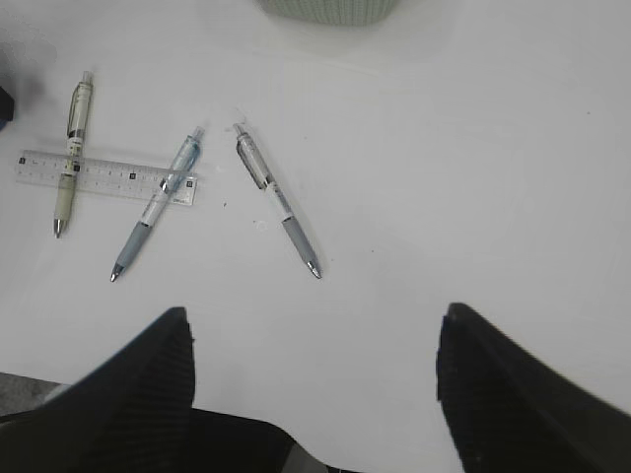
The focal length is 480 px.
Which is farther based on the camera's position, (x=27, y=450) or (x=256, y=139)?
(x=256, y=139)

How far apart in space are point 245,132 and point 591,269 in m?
0.299

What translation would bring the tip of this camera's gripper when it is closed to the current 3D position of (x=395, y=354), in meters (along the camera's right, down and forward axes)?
(0.064, 0.083, 0.266)

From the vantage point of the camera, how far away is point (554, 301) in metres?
0.379

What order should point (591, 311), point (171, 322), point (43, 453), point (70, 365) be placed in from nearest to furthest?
point (43, 453) → point (171, 322) → point (591, 311) → point (70, 365)

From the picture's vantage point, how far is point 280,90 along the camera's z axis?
42.1cm

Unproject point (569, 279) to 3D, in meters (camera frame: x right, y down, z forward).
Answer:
(0.196, 0.048, 0.380)

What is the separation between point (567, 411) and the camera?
7.4 centimetres

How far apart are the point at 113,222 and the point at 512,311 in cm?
33.9

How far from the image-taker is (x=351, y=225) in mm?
402

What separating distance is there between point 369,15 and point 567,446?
383 mm

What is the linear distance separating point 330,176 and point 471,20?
6.95 inches

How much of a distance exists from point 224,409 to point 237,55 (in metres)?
0.301

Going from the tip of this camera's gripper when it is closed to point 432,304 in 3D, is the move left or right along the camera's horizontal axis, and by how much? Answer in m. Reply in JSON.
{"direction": "right", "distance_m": 0.093}

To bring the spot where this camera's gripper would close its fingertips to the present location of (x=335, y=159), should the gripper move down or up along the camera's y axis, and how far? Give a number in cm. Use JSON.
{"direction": "up", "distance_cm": 7.6}

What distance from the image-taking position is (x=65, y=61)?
0.444 metres

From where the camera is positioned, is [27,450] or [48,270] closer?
[27,450]

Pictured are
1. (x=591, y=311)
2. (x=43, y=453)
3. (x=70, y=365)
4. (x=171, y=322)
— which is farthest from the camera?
(x=70, y=365)

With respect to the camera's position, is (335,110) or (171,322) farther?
(335,110)

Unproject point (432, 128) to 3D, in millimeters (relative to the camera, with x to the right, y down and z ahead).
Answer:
(96, -75, 403)

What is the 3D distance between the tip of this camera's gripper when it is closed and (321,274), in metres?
0.280

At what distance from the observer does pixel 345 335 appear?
1.289 feet

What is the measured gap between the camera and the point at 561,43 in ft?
1.309

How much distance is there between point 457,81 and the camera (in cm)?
40.5

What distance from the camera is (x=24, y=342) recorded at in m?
0.420

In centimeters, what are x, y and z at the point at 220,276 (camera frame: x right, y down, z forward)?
(-8.2, 4.9, 40.9)

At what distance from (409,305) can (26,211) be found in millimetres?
343
